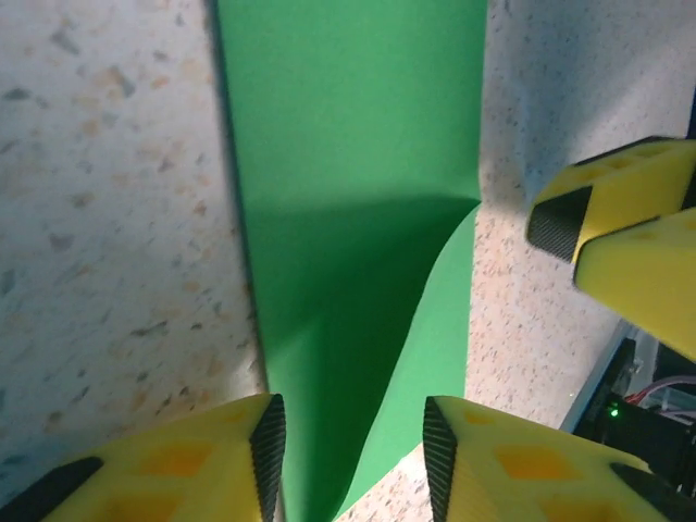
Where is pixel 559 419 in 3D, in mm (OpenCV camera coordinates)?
(160, 120, 317)

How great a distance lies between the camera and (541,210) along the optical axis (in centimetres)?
14.8

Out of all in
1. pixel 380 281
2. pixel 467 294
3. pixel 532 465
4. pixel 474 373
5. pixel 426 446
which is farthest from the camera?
pixel 474 373

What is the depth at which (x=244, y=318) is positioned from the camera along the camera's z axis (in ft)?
0.31

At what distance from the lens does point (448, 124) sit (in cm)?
13.4

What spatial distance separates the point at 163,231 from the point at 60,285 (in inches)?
0.73

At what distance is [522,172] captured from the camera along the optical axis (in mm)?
180

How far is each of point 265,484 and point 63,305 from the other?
51mm

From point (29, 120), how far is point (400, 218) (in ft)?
0.30

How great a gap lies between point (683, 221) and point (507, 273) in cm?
8.5

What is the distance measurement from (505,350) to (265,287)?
0.502ft

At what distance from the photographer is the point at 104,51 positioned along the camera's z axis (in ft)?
0.21

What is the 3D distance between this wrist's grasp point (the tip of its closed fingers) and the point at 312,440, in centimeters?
3.2

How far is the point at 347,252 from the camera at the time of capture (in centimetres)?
11.3

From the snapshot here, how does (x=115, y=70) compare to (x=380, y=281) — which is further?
(x=380, y=281)

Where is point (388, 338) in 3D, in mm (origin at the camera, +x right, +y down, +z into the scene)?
(13, 25, 135)

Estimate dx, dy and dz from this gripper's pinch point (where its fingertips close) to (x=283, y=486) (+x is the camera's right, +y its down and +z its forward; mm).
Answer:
(-19, 27, 21)

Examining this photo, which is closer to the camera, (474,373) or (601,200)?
(601,200)

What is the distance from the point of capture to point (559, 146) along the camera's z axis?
0.20m

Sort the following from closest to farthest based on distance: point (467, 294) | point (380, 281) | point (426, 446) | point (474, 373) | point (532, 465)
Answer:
1. point (532, 465)
2. point (426, 446)
3. point (380, 281)
4. point (467, 294)
5. point (474, 373)

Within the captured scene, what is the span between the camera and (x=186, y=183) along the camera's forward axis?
0.259ft

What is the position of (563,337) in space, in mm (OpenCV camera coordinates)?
(143, 51, 278)

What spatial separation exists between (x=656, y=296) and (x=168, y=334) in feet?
0.38

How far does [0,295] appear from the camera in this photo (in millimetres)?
63

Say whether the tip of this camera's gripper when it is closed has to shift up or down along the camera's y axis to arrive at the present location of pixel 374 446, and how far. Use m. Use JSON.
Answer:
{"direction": "down", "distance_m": 0.029}

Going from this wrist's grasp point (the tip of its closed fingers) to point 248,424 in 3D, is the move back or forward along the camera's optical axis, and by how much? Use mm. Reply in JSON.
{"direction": "back", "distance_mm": 18}

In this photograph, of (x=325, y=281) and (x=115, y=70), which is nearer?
(x=115, y=70)
